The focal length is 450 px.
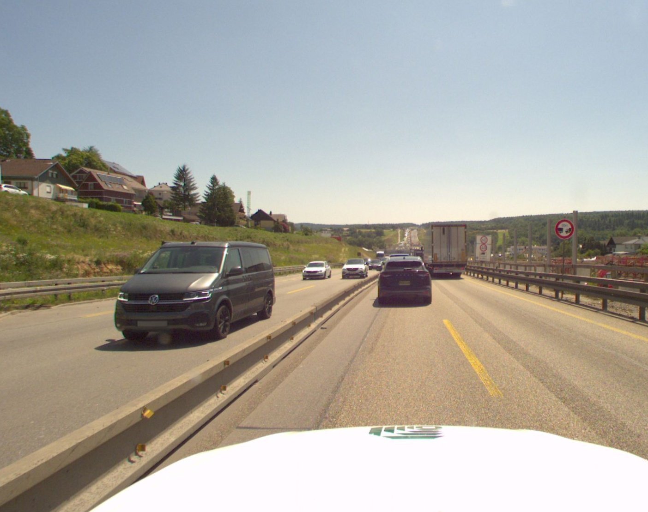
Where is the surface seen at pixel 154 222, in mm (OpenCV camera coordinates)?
(-28656, -5842, 85335)

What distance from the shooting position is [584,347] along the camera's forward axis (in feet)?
22.5

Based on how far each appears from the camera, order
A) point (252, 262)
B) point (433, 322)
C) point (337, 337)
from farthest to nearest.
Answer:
point (252, 262)
point (433, 322)
point (337, 337)

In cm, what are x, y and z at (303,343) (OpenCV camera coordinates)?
(-28, 157, 825)

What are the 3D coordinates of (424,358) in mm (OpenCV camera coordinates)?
(1565, 1534, 6614)

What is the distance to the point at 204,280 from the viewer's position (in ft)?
31.5

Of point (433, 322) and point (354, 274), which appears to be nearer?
point (433, 322)

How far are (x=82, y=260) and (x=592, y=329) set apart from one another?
1127 inches

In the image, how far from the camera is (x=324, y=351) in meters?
7.50

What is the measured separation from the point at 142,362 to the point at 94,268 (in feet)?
81.2

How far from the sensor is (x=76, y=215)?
58317 mm

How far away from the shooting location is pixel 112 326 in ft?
38.2

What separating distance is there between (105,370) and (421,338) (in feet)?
16.6

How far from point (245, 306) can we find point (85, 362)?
355 centimetres

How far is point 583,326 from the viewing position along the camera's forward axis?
352 inches

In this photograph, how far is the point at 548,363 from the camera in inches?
233

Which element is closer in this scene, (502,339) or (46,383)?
(46,383)

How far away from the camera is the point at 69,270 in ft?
81.8

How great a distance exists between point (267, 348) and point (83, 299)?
1566 centimetres

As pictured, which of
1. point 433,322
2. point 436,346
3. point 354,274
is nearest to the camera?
point 436,346

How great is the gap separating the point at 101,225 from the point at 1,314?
58.6 meters

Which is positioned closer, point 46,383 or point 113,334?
point 46,383

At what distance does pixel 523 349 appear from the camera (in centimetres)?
693
